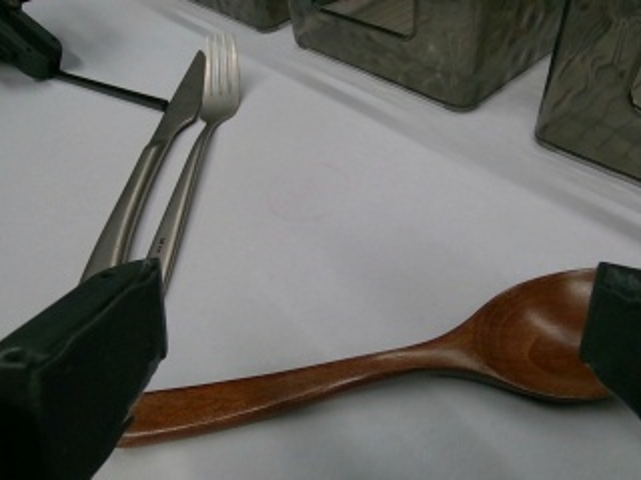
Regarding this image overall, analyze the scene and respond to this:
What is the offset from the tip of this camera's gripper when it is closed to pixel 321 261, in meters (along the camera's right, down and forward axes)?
(-0.010, 0.000, 0.065)

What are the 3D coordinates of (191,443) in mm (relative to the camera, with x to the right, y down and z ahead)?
(-41, 64, 137)

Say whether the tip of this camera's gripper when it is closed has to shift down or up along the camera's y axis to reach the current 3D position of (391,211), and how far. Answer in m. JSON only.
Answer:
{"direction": "up", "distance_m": 0.021}

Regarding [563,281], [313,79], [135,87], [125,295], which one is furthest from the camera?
[135,87]

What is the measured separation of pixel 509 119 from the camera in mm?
216

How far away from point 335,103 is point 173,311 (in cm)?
14.8

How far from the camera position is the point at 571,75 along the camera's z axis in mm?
175

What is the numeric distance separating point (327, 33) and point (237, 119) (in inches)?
3.14

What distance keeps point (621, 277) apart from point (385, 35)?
19.7 cm

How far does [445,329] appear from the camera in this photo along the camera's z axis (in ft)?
0.487

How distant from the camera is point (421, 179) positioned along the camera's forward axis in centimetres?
19.9

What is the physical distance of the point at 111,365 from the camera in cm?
6.7

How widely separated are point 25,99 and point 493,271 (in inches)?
13.33

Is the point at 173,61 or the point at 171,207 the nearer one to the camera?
the point at 171,207

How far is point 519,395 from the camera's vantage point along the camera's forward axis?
0.130m

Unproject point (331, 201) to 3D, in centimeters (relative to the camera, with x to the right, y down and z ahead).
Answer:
(0.5, -1.8, 19.8)

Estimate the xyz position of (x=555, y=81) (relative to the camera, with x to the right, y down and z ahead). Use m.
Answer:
(0.100, -0.067, 0.182)

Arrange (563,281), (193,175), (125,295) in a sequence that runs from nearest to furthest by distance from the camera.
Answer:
(125,295) < (563,281) < (193,175)

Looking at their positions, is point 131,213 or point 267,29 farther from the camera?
point 267,29

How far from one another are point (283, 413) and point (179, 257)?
8.6 cm

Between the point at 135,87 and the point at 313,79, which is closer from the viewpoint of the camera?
the point at 313,79

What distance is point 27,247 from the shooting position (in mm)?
210

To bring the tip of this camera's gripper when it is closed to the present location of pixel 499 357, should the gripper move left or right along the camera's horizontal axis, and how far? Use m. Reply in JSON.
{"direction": "right", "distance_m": 0.045}

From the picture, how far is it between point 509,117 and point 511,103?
13mm

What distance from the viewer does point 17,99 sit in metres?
0.318

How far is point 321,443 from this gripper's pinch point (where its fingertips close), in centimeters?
5.7

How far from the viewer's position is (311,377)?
0.459 feet
